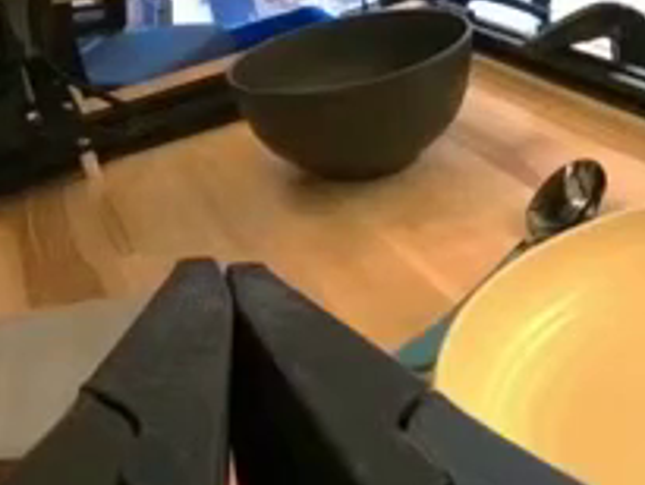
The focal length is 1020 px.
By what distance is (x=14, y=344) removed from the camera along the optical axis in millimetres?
512

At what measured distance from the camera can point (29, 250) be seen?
649 millimetres

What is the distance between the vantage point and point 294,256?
56.4cm

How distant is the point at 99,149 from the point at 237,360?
2.393ft

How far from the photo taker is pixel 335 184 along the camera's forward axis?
642mm

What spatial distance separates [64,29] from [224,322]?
0.538 meters

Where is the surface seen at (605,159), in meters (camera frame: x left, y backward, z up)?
(-0.152, -0.598, 0.048)

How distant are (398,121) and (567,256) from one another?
0.585 feet

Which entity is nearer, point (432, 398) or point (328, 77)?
point (432, 398)

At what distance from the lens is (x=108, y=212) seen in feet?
2.238

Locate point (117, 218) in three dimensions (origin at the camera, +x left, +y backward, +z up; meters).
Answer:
(0.136, -0.666, 0.015)

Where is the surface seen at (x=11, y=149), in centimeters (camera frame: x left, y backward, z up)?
(23.5, -74.4, 6.9)

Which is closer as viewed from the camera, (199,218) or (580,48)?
(199,218)

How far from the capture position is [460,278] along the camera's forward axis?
1.662 feet

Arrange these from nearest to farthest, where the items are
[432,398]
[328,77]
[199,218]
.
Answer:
1. [432,398]
2. [199,218]
3. [328,77]

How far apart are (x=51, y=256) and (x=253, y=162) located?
15.5 cm

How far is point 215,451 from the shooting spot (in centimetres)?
6.8

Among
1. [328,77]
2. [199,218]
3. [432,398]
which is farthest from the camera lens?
[328,77]

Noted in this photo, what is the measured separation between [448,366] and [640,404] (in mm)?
70

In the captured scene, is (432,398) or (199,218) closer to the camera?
(432,398)

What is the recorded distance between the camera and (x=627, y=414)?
15.74 inches

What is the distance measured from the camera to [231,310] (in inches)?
3.70
